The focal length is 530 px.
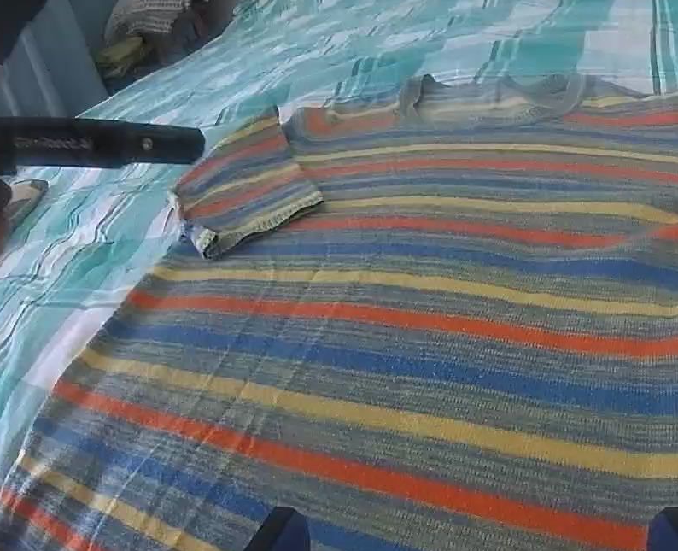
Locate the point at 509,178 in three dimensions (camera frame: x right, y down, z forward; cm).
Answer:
(10.8, -6.6, 32.8)

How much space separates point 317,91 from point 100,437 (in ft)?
1.581

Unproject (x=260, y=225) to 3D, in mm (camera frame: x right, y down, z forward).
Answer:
(-57, -37, 379)

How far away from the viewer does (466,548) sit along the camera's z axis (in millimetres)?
155

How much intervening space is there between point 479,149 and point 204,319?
8.83 inches

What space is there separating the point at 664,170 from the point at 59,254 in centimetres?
57.7

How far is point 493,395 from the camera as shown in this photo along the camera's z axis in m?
0.197

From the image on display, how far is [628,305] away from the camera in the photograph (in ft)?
0.696

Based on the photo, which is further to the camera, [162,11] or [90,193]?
[162,11]

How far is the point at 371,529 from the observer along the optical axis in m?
0.172

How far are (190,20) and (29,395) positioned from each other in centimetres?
239.0

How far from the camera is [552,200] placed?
0.294 m

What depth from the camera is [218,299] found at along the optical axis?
1.054 feet

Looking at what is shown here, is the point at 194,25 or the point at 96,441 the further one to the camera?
the point at 194,25

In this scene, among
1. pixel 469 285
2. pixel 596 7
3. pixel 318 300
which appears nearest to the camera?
pixel 469 285

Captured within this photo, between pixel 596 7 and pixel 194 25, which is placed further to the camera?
pixel 194 25

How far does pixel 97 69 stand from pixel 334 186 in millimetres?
2252

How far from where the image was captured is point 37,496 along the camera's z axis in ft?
0.840

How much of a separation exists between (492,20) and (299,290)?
72.8cm

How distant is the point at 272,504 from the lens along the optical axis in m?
0.194

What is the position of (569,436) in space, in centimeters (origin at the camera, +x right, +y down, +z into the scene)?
(8.3, 5.8, 17.1)

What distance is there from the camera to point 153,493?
221mm

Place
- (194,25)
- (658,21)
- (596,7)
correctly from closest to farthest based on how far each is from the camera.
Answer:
(658,21)
(596,7)
(194,25)
